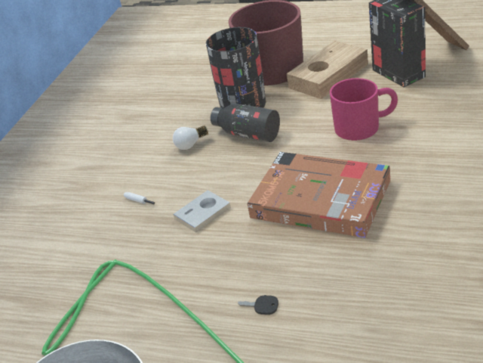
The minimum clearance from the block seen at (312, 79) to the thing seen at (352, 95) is 7.2 centimeters.
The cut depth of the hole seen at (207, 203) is 0.9 centimeters.
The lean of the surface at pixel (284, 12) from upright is 2 degrees.
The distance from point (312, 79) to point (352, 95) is 10.1 centimeters.
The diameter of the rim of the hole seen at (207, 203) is 2.3 centimeters.
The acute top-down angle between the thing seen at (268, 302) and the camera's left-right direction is 14 degrees.
